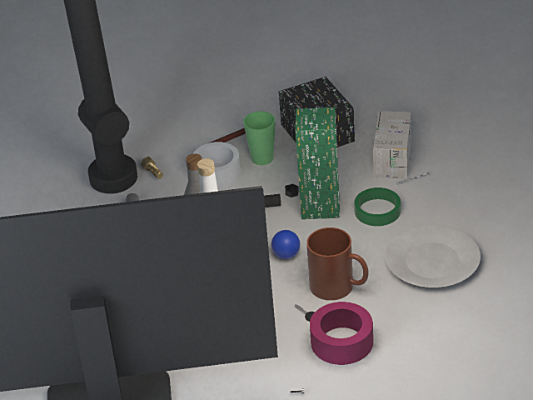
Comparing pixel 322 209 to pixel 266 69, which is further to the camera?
pixel 266 69

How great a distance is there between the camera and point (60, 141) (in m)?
3.27

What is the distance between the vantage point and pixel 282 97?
3.19m

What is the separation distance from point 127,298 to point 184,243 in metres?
0.15

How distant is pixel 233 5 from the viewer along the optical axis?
3.66 metres

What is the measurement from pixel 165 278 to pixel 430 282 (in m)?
0.60

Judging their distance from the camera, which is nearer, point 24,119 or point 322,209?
point 322,209

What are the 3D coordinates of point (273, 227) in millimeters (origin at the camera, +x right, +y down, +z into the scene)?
(14, 56, 2999)

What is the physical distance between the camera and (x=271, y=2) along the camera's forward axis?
365.7cm

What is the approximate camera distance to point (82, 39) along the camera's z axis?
2895 mm

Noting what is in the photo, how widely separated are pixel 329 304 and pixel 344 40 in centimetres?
94.8

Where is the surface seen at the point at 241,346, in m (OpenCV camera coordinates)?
(-0.043, 0.250, 2.568)

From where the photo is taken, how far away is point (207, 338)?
2.55 metres

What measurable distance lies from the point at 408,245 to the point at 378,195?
163 mm

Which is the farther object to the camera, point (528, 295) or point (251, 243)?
point (528, 295)

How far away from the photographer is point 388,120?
3126 mm

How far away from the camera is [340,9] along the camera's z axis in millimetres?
3610
